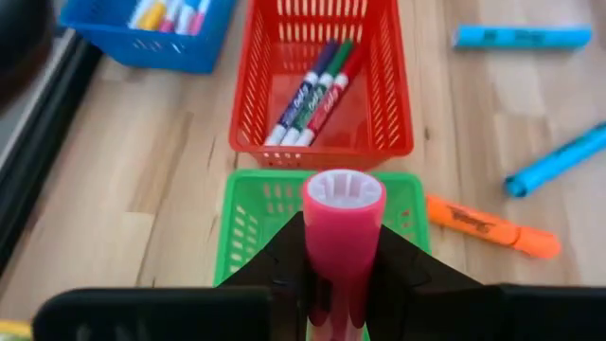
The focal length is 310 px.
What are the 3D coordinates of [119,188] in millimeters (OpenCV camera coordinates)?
(-145, 11, 238)

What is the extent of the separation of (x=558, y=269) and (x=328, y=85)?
0.22 meters

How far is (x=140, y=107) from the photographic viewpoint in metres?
0.27

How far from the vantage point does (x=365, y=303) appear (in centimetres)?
8.1

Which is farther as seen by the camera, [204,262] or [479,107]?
[479,107]

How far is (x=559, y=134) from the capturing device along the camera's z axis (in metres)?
0.25

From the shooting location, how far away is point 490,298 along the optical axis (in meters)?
0.04

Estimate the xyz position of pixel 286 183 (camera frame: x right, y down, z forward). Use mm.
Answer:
(-11, 6, 184)

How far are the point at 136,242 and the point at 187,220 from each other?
38mm

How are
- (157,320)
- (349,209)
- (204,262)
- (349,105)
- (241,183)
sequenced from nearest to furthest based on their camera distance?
1. (157,320)
2. (349,209)
3. (241,183)
4. (204,262)
5. (349,105)

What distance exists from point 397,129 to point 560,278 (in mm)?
154

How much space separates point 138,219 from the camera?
0.23m

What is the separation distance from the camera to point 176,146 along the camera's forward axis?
251 millimetres

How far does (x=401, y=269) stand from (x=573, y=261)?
229 millimetres

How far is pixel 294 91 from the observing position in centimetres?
26.8

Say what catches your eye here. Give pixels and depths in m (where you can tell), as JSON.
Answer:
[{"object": "green mesh basket", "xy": [254, 227]}, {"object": "red basket", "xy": [322, 86], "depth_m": 0.255}]

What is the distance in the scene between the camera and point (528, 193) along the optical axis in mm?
232

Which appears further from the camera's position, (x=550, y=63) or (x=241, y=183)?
(x=550, y=63)
